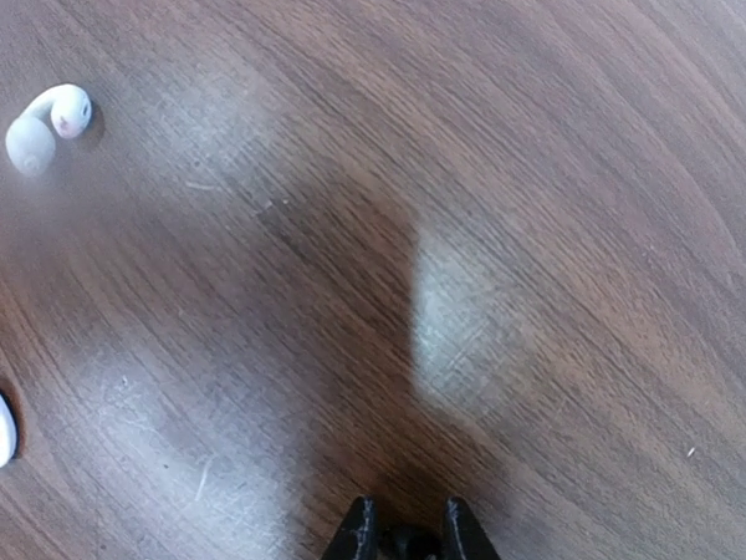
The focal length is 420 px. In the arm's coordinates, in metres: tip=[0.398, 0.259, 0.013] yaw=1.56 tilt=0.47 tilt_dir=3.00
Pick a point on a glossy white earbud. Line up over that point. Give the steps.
Glossy white earbud: at (67, 102)
Spot straight below the gripper: (409, 513)
Offset right in the image ≈ -0.091 m
Offset up in the image ≈ 0.107 m
Image right, in the arm's axes = (cos(yaw), sin(yaw)) = (cos(1.56), sin(1.56)) = (0.011, 1.000)
Image up, in the arm's axes = (-sin(yaw), cos(yaw)) = (-1.000, 0.011)
Move = offset right · image right + offset up · image up = -0.091 · (0.011, 1.000) + 0.107 · (-1.000, 0.011) = (-0.108, -0.090) m
Target = tip + move = (0.398, 0.259) + (-0.108, -0.090) = (0.290, 0.169) m
Length of the move = √((-0.108)² + (-0.090)²) = 0.141 m
Lined up before moving (within 0.02 m)? 0.141 ≥ 0.02, so no
